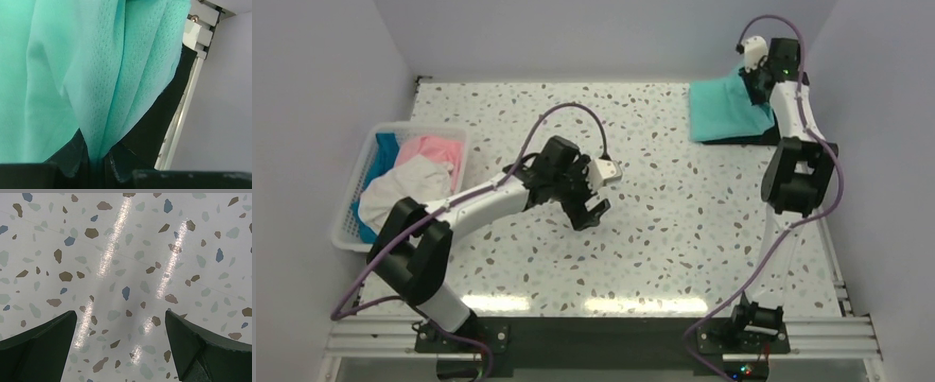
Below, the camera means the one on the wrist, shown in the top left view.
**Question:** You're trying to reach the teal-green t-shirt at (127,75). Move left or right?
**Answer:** Right for the teal-green t-shirt at (127,75).

